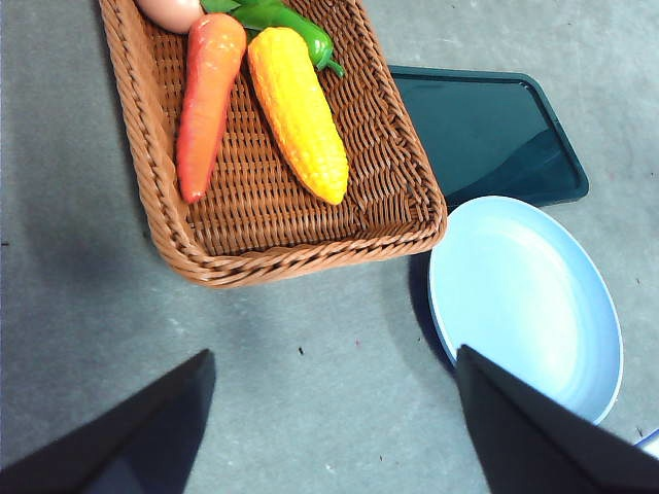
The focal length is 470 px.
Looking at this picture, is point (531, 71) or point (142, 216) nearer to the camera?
point (142, 216)

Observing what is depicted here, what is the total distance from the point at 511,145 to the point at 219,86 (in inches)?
12.75

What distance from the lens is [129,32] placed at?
0.28 m

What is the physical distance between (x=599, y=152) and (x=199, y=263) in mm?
531

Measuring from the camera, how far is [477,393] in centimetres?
10.5

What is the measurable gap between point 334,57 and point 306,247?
0.624ft

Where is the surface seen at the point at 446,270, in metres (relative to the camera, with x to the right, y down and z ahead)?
(0.091, 0.019, 0.389)

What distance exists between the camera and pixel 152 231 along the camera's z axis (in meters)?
0.24

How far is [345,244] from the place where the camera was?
11.12 inches

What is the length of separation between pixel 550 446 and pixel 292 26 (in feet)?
1.20

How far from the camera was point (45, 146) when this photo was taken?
0.30 meters

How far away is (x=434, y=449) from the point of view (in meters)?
0.33

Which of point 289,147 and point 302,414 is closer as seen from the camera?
point 302,414

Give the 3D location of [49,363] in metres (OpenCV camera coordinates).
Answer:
(-0.154, 0.063, 0.253)

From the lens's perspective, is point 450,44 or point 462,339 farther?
point 450,44

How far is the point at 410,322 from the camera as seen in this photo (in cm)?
36.0

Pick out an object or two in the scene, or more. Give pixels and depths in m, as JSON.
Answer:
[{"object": "long orange-red carrot", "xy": [206, 97], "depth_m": 0.309}, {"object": "glossy green pepper", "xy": [283, 18], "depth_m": 0.368}]

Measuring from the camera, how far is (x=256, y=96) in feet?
1.13
